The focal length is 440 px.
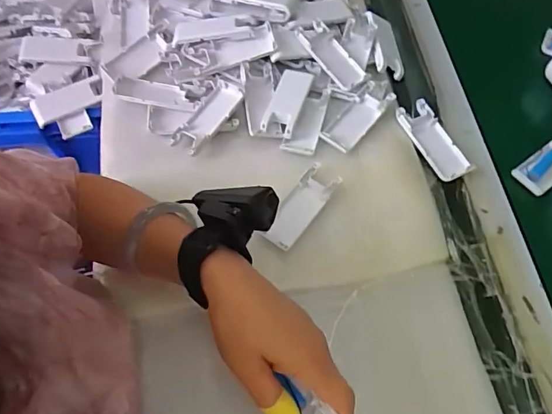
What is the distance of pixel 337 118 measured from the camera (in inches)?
20.30

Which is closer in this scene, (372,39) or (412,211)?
(412,211)

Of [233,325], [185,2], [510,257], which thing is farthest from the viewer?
[185,2]

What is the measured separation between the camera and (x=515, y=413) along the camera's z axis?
0.390 metres

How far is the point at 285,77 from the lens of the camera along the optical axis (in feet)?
1.810

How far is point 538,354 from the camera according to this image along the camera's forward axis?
41.5 cm

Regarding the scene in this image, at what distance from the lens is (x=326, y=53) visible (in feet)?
1.830

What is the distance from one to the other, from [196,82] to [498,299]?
1.347ft

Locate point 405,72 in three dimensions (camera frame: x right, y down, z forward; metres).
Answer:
(0.168, -0.176, 0.585)

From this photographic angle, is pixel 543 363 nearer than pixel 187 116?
Yes

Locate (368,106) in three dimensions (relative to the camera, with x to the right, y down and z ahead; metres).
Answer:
(0.110, -0.119, 0.531)

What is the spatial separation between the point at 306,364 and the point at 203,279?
0.299 feet

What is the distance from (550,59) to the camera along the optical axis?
57.6 cm

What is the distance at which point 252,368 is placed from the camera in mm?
292

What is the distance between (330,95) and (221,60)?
14.0 centimetres

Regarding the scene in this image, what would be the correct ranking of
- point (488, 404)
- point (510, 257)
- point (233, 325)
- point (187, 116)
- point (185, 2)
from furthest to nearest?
1. point (185, 2)
2. point (187, 116)
3. point (510, 257)
4. point (488, 404)
5. point (233, 325)

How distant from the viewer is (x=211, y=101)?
20.38 inches

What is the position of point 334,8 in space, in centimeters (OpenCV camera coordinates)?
(7.4, -25.5, 57.5)

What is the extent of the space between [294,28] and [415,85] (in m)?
0.170

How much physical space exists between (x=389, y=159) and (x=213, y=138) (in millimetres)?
199

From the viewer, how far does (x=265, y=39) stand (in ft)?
1.771

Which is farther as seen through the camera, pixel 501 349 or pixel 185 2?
pixel 185 2

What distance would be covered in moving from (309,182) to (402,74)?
0.219 meters
